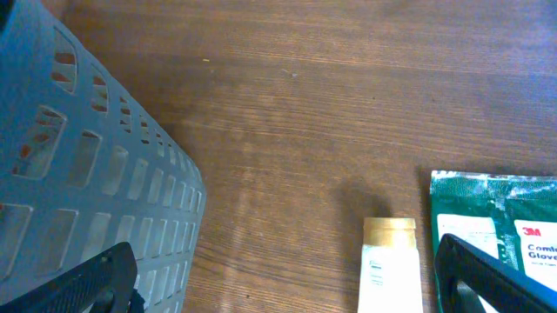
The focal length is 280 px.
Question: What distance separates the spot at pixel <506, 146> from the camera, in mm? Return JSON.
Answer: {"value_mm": 306}

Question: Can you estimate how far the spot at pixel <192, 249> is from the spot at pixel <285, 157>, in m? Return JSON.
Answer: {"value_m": 0.147}

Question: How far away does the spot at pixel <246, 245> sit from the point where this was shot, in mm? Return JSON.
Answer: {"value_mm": 317}

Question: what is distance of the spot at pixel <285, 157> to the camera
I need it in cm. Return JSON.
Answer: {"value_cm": 33.9}

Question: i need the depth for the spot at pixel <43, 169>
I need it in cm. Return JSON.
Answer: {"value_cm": 11.6}

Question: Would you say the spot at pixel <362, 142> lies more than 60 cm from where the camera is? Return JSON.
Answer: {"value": false}

